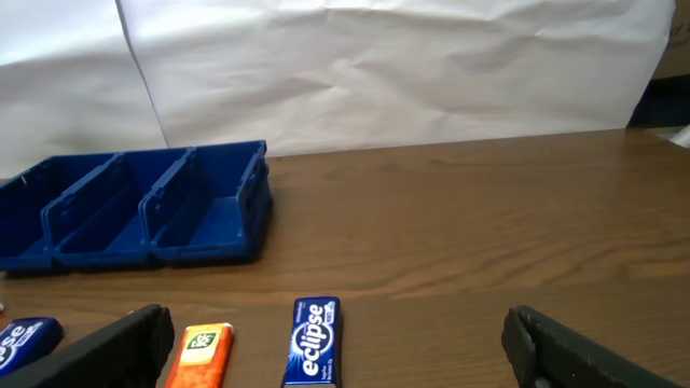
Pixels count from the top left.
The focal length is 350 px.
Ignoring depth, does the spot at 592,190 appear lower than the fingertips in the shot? no
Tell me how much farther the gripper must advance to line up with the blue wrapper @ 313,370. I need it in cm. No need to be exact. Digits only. 8
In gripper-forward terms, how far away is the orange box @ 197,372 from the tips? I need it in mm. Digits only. 88
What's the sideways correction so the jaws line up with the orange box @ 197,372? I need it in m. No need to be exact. 0.11 left
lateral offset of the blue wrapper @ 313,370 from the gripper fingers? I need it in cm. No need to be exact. 2 left
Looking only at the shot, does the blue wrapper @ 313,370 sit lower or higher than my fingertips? lower
